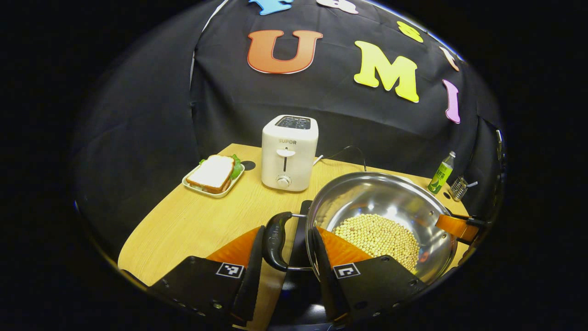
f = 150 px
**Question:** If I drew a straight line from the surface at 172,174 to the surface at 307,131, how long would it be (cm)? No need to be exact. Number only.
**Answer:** 60

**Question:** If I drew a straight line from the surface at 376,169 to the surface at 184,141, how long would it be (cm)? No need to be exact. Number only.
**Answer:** 81

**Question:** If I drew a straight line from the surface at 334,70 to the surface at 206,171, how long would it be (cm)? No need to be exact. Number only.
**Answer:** 59

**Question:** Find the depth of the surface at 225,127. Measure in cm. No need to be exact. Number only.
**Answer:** 57

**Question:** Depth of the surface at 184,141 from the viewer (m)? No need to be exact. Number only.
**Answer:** 0.50

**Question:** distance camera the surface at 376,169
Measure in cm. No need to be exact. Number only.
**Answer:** 50

